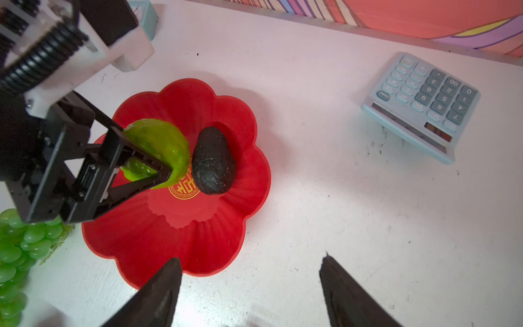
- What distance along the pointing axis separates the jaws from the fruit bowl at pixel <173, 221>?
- 0.140 metres
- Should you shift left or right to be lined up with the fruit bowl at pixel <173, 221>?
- left
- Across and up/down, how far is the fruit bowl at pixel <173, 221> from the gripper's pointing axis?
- left: 0.119 metres, down: 0.103 metres
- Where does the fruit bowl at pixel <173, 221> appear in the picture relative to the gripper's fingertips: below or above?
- above
